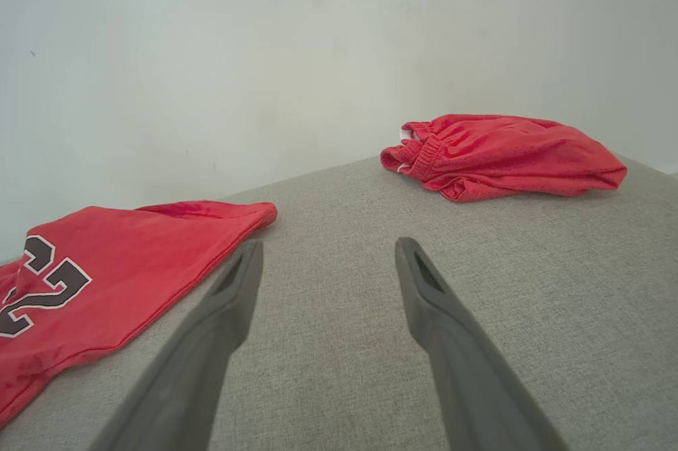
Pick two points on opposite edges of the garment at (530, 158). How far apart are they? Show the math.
True size ≈ 21.6 cm
Edges: (381, 158), (615, 158)
Size in pixels = 615 - 381 = 234 px
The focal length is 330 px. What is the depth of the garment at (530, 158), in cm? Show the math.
Distance from the camera = focal length · true size / size in pixels = 330 · 21.6 / 234 = 30.5 cm
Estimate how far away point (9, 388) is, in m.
0.205
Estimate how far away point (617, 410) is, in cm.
14.4
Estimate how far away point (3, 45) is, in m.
0.465
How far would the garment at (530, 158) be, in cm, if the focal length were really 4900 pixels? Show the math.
Distance from the camera = focal length · true size / size in pixels = 4900 · 21.6 / 234 = 452.3 cm
